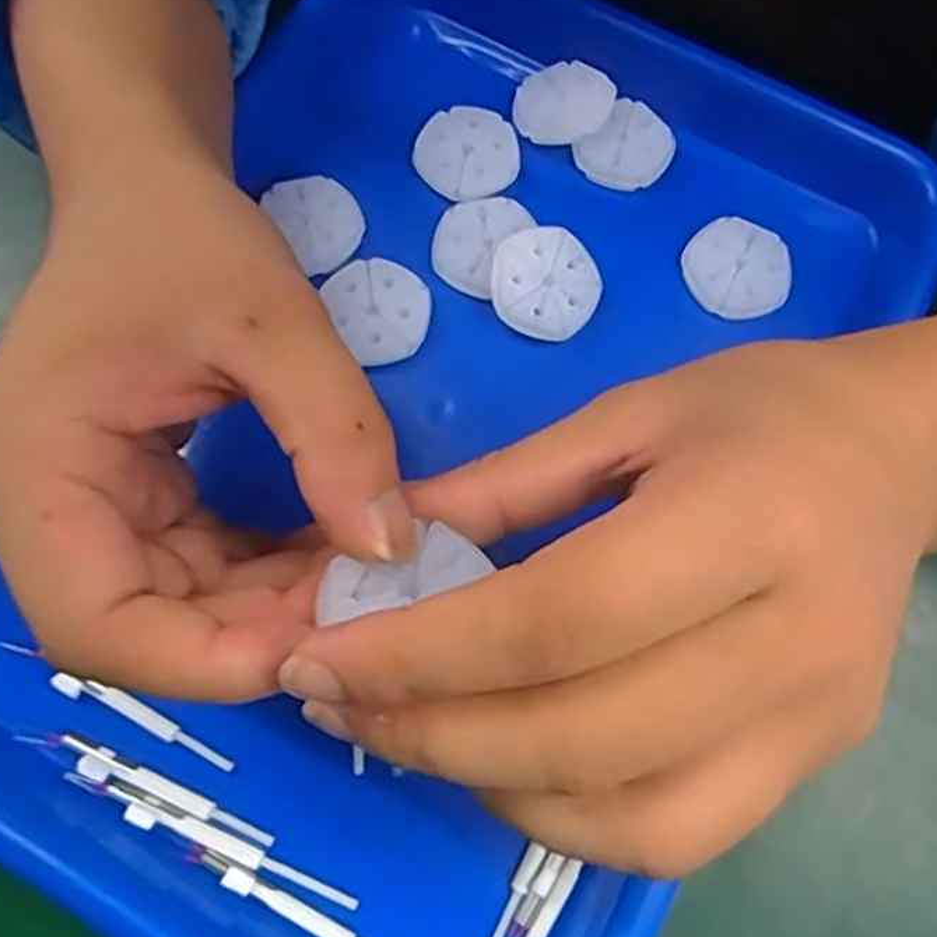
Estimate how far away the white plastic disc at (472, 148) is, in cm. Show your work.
Edge pixels: (411, 154), (520, 153)
Real size ≈ 4.0 cm
Apparent size = sqrt((520 - 411)^2 + (154 - 153)^2) = 109 px
Focal length ≈ 840 px
Depth = focal length * real size / apparent size = 840 * 4.0 / 109 = 30.8 cm
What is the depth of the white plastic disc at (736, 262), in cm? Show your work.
Edge pixels: (680, 269), (792, 269)
Real size ≈ 4.0 cm
Apparent size = 792 - 680 = 112 px
Depth = focal length * real size / apparent size = 840 * 4.0 / 112 = 30.0 cm
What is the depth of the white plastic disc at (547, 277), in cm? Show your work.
Edge pixels: (547, 225), (547, 342)
Real size ≈ 4.0 cm
Apparent size = 342 - 225 = 117 px
Depth = focal length * real size / apparent size = 840 * 4.0 / 117 = 28.7 cm
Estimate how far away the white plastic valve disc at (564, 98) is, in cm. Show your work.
Edge pixels: (512, 103), (614, 103)
Real size ≈ 3.8 cm
Apparent size = 614 - 512 = 102 px
Depth = focal length * real size / apparent size = 840 * 3.8 / 102 = 31.3 cm
